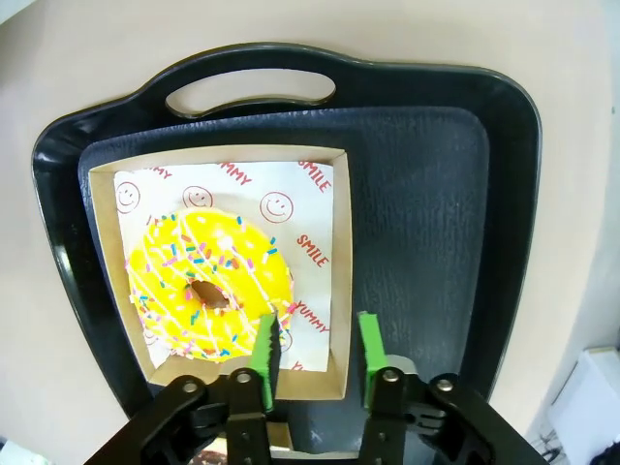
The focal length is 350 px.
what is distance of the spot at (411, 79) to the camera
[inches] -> 5.7 inches
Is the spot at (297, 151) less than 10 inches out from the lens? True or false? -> True
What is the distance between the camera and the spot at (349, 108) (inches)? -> 6.6 inches
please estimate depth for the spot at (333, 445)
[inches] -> 10.7 inches
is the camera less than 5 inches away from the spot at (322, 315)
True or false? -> False
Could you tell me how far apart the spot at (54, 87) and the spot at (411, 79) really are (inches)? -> 8.6 inches
